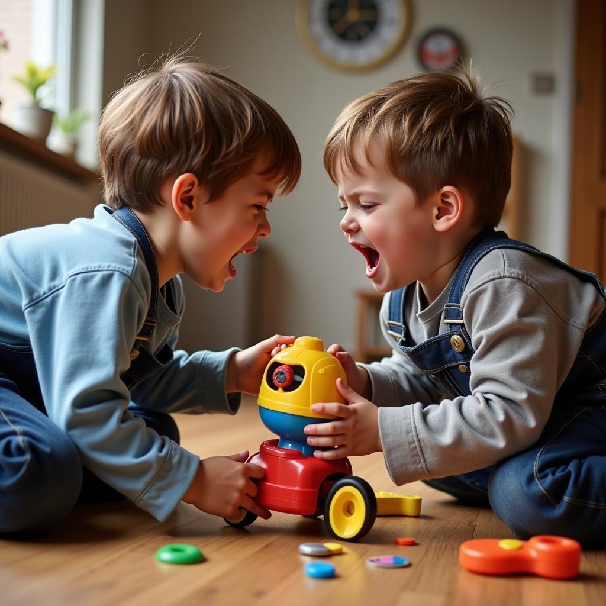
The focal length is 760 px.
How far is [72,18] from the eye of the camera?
3.32m

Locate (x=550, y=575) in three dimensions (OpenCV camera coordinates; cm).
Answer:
(28, 30, 85)

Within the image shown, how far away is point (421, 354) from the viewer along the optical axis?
1.21 m

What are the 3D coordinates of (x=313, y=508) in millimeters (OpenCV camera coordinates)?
(14, 270, 997)

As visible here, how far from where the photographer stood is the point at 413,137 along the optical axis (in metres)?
1.18

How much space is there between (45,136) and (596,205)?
109 inches

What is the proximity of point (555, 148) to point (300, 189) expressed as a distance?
1.37 meters

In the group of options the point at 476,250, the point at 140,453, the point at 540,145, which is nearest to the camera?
the point at 140,453

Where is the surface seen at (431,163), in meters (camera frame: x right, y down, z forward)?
(0.20, -0.22, 1.18)

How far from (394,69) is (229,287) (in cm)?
149

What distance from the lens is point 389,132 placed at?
1.19 metres

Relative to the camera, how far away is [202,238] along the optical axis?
1157 mm

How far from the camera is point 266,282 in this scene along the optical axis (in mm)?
4223

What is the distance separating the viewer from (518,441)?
1.02 metres

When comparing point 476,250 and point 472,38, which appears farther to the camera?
point 472,38

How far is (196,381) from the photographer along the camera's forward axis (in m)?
1.32

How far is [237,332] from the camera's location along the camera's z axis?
388 centimetres

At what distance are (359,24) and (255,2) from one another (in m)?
0.60

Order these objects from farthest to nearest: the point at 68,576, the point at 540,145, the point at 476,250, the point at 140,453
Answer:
the point at 540,145 > the point at 476,250 > the point at 140,453 > the point at 68,576

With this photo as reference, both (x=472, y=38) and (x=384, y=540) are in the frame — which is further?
(x=472, y=38)

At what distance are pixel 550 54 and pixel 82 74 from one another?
2.39 metres

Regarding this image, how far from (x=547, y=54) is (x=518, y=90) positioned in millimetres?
240

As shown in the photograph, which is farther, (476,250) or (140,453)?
(476,250)
